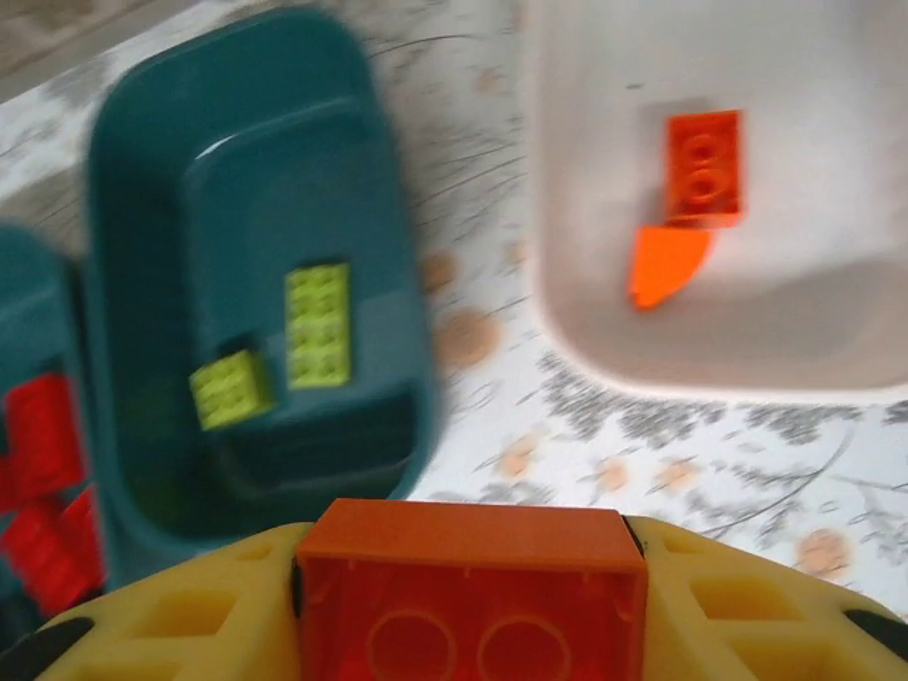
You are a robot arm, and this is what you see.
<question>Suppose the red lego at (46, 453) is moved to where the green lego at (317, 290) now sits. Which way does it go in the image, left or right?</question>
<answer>Right.</answer>
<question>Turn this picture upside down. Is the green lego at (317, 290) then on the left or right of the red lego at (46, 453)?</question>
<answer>Left.</answer>
